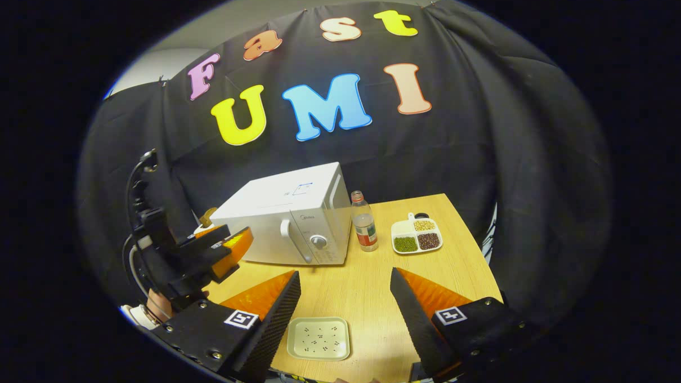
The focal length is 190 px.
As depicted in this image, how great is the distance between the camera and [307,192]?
0.442m

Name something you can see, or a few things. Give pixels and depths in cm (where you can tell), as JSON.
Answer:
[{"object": "wooden table", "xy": [370, 285], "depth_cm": 40.0}, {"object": "pale tray", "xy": [319, 338]}]

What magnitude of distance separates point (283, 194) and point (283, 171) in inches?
16.32

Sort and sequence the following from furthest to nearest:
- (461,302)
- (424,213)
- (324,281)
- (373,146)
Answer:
(373,146) > (424,213) > (324,281) > (461,302)

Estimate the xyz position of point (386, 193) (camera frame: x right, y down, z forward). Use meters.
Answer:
(0.227, 0.010, 0.863)

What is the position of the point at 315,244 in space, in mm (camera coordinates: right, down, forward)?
(-64, 150, 435)

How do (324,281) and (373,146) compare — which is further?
(373,146)

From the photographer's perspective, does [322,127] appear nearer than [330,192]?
No

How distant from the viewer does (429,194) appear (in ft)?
2.668

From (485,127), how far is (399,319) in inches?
36.03

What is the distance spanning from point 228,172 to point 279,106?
48.1 cm

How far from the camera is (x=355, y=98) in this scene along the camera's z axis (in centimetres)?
65.9

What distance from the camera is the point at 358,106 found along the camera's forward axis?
0.679 meters

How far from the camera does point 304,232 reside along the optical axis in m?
0.426

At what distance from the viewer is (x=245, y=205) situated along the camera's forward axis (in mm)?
477

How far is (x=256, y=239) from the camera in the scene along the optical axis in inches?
18.33

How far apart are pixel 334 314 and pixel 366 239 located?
255mm

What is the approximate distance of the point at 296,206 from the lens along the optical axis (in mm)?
396
